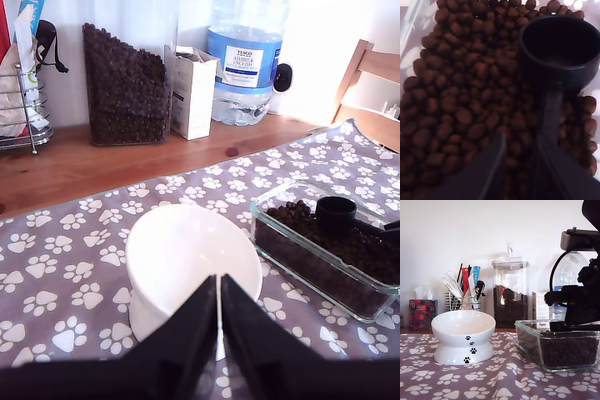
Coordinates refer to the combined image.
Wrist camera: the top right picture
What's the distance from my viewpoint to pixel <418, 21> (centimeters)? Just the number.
18.7

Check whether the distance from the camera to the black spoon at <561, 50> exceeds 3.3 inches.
Yep

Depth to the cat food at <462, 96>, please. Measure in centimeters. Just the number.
17.7

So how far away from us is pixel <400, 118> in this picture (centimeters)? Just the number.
16.2

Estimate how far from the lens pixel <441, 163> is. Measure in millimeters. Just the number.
155

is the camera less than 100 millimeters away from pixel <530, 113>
Nope

